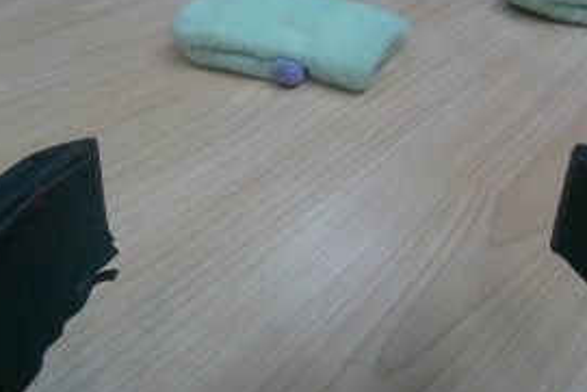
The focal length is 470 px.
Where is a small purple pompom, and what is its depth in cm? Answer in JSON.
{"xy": [287, 72], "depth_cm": 22.5}
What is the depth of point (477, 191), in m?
0.172
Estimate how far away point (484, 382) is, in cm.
12.1
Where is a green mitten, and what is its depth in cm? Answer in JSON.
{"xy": [265, 29], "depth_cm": 23.6}
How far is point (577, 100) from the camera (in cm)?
21.3
